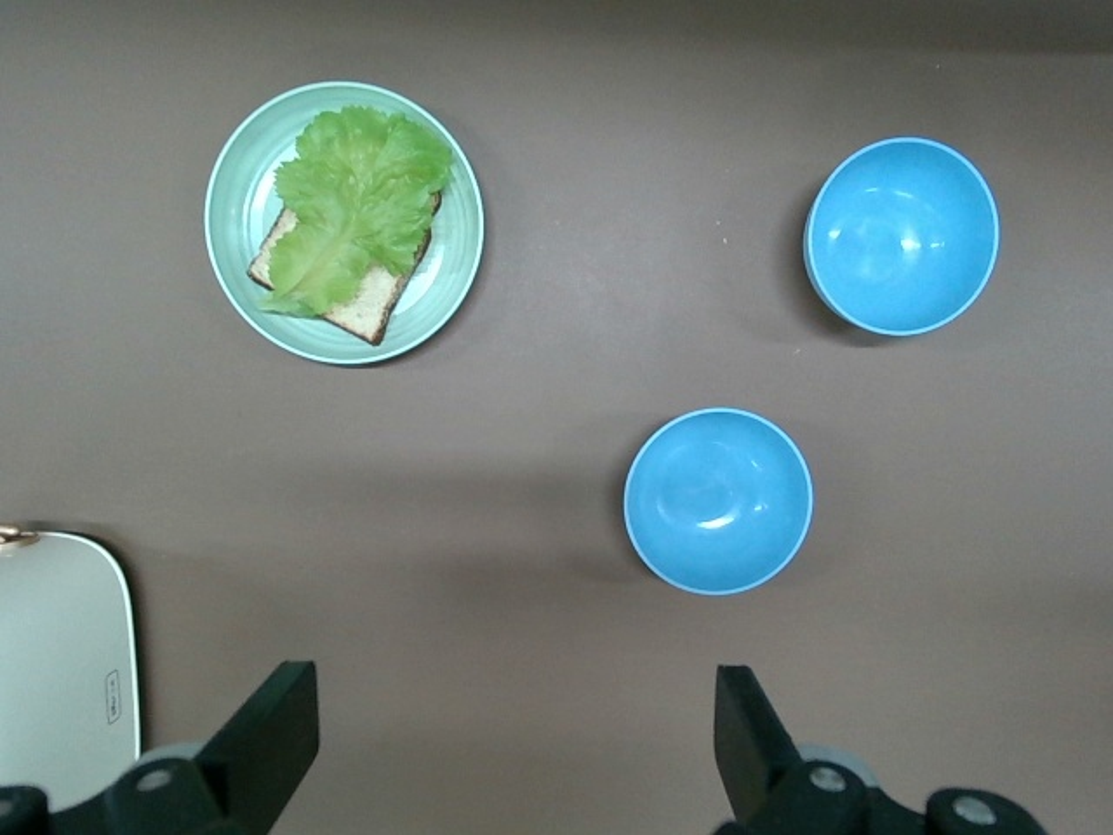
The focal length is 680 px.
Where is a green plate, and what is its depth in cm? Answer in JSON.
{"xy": [240, 200], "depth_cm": 49.3}
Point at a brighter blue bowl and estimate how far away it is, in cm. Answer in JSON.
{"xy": [901, 235], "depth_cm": 50.0}
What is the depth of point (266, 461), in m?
0.522
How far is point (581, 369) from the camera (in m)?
0.519
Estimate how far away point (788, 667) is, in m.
0.542
